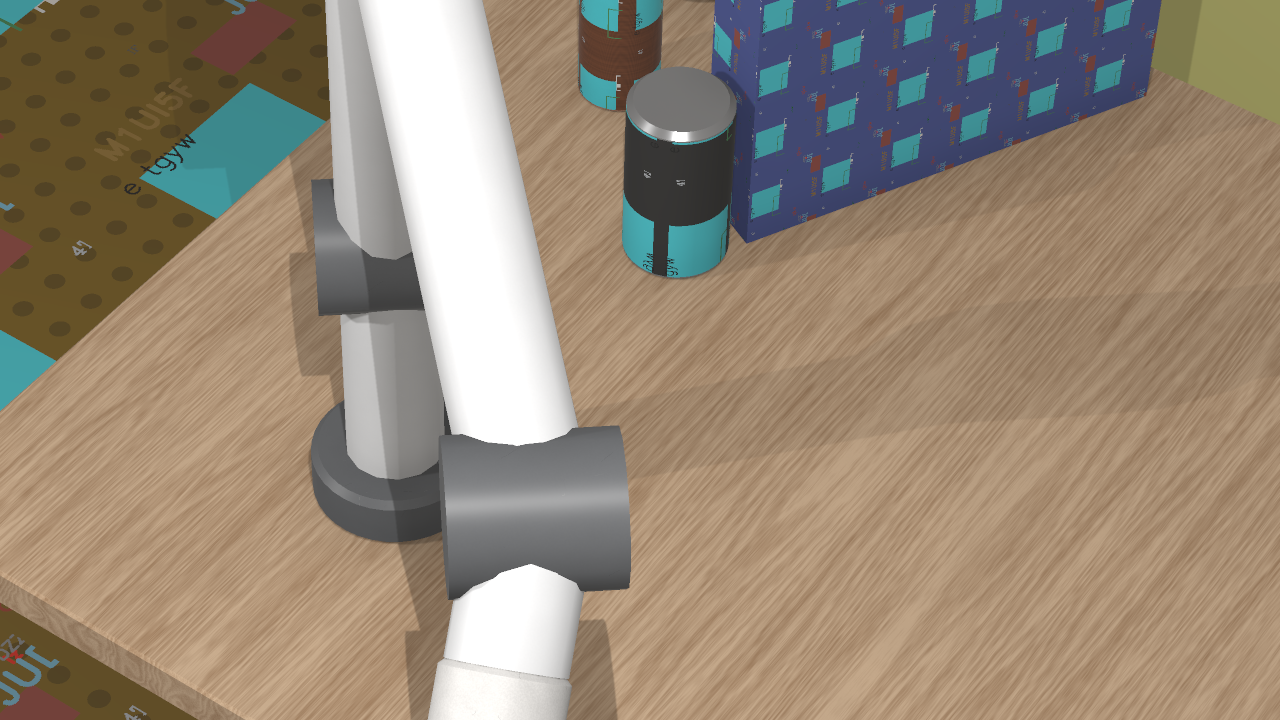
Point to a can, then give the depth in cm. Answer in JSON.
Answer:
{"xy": [678, 171], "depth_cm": 222.8}

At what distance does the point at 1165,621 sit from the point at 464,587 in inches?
23.77

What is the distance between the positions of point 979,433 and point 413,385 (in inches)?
13.96

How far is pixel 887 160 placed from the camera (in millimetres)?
2335

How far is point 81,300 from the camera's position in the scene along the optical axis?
10.717 feet

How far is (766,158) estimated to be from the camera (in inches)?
89.56

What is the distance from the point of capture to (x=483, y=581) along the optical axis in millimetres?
1644

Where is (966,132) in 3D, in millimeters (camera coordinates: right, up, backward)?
(205, 143, -2356)

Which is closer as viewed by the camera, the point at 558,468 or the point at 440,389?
the point at 558,468

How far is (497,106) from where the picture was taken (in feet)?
5.590

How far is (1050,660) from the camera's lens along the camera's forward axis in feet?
6.878

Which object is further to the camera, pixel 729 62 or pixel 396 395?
pixel 729 62

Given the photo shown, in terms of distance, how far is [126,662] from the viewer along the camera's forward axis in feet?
6.881

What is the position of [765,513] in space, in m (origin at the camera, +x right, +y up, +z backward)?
(0.073, -0.089, -2.167)

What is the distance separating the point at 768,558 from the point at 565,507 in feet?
1.716

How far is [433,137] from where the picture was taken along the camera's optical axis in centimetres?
168.8

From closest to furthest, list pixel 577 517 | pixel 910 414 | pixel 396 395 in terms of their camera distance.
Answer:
pixel 577 517
pixel 396 395
pixel 910 414

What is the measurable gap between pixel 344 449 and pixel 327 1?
367mm
